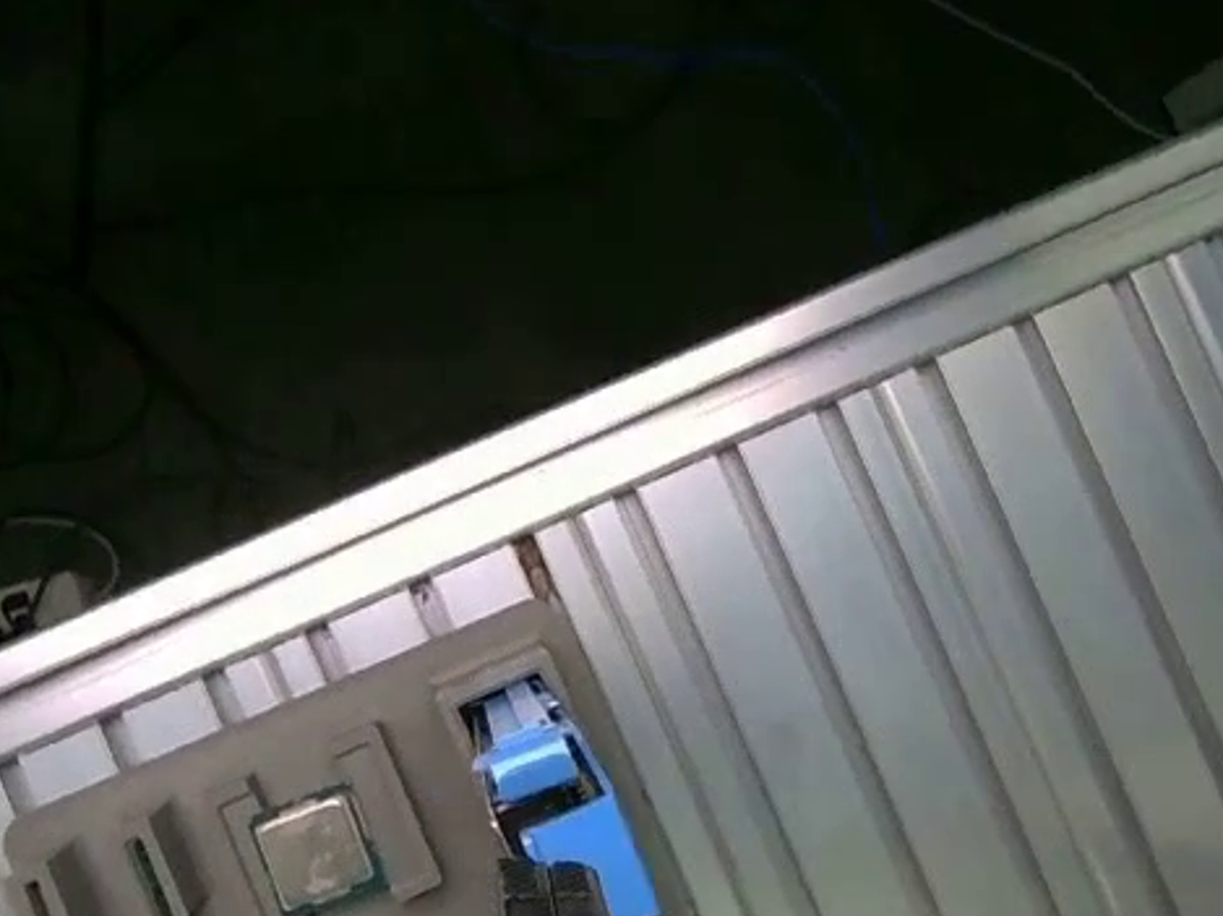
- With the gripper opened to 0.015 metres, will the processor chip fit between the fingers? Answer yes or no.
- no
